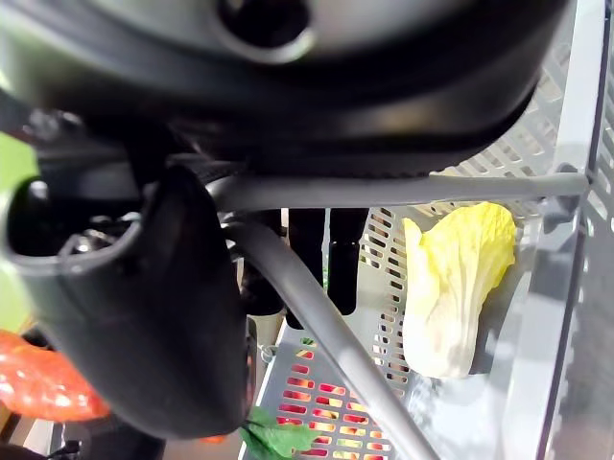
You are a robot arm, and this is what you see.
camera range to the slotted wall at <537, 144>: 20.1 cm.
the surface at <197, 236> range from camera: 5.5 cm.
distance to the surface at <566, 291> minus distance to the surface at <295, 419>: -12.4 cm.
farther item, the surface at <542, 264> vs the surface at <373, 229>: The surface at <373, 229>.
